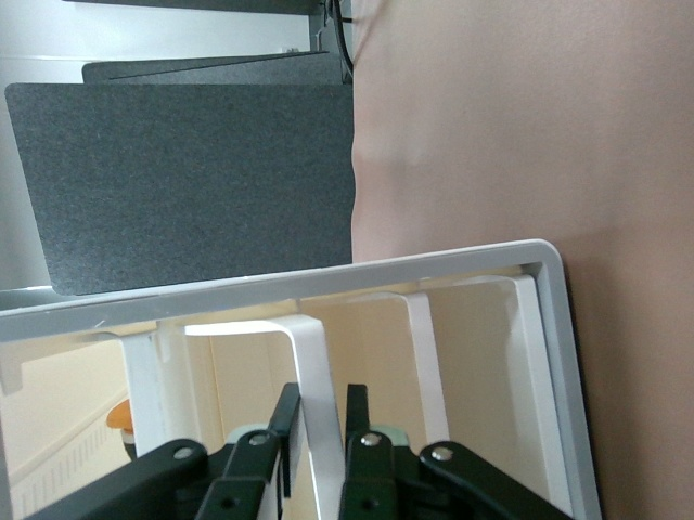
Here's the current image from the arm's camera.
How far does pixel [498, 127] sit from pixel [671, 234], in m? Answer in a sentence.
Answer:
As the crow flies, pixel [671, 234] to pixel [498, 127] is 0.139 m.
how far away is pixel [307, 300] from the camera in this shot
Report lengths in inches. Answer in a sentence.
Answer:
The distance between the lens and pixel [307, 300] is 7.9 in.
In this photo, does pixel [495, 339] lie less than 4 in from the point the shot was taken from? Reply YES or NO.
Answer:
NO
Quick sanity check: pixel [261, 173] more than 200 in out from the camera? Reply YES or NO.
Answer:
NO
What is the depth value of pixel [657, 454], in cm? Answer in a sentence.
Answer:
The distance from the camera to pixel [657, 454] is 19.4 cm.
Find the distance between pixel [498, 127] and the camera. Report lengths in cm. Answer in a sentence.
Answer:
From the lens, pixel [498, 127] is about 28.4 cm away.
